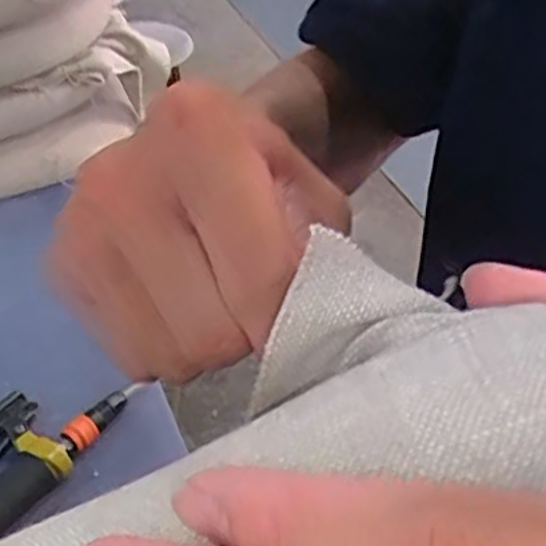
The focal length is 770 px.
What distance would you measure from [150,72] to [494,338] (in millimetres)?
966

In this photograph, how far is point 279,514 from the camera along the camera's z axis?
12.3cm

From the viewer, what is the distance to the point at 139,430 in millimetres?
726

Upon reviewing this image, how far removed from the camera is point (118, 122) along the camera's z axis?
1.110 metres

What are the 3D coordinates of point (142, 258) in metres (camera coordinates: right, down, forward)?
(-0.032, -0.004, 0.187)

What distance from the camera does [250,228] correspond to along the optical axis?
0.583ft

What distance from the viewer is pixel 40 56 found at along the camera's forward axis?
957 millimetres

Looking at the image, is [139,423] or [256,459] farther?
[139,423]

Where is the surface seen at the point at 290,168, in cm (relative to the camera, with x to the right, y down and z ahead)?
(0.4, -2.9, 21.8)

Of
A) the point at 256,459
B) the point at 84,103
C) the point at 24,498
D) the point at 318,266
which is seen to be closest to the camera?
the point at 256,459

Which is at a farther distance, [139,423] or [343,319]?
[139,423]

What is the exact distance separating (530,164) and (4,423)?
578 millimetres

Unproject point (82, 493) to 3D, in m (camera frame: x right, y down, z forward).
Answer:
(-0.172, 0.199, 0.670)

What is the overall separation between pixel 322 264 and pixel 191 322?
3.7 cm

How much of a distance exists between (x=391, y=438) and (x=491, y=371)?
2.2cm

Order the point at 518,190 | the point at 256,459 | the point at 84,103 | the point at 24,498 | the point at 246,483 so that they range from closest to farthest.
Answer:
the point at 246,483, the point at 256,459, the point at 518,190, the point at 24,498, the point at 84,103

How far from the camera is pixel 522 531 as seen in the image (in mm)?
112

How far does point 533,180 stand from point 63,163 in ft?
2.862

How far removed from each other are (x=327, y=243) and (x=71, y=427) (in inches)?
22.90

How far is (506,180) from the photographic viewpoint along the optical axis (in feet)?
0.945

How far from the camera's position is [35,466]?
0.658m

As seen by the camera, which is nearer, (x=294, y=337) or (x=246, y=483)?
(x=246, y=483)

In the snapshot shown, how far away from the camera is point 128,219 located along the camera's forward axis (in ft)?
0.612
